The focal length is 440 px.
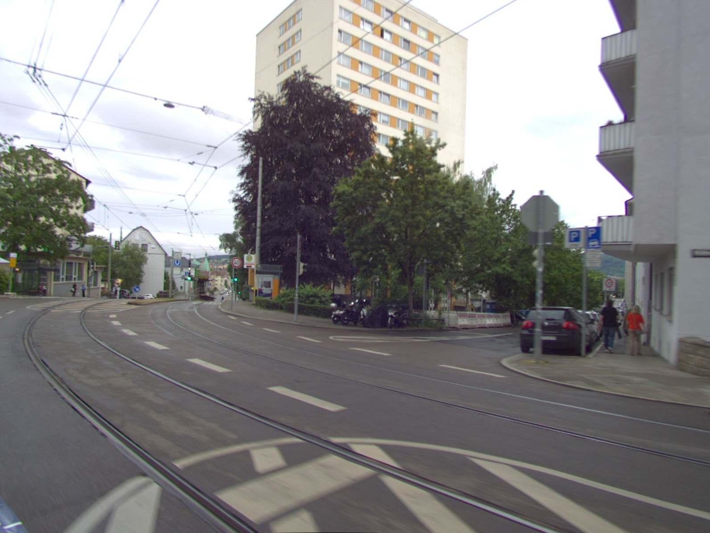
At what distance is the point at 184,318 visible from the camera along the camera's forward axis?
17.8 metres

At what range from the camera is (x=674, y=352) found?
11.4 meters

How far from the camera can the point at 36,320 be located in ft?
45.2

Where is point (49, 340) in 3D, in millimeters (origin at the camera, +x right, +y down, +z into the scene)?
(-7092, 1662, 9876)

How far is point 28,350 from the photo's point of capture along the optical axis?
8615 millimetres

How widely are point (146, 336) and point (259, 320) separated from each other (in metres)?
8.30

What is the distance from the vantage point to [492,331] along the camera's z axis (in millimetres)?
22153

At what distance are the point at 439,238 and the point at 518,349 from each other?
359 inches

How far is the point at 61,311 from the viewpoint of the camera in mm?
17525

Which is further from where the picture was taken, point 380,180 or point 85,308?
point 380,180

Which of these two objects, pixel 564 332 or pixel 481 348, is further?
pixel 481 348

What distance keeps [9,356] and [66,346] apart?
4.76ft

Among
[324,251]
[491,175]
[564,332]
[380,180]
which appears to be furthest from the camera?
[491,175]

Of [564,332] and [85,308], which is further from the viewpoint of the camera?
[85,308]

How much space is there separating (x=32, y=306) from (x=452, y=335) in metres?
17.9

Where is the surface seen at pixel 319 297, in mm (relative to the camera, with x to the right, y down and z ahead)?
(-2204, 1885, 27517)

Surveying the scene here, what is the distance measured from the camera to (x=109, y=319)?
15.5m

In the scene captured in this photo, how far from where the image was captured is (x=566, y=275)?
170ft

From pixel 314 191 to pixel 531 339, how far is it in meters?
29.7

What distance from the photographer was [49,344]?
9.24 meters

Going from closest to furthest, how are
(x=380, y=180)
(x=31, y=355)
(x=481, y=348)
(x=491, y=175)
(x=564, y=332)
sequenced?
1. (x=31, y=355)
2. (x=564, y=332)
3. (x=481, y=348)
4. (x=380, y=180)
5. (x=491, y=175)

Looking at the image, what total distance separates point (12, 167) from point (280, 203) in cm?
2553

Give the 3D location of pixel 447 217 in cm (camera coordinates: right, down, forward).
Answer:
(436, -227, 2140)
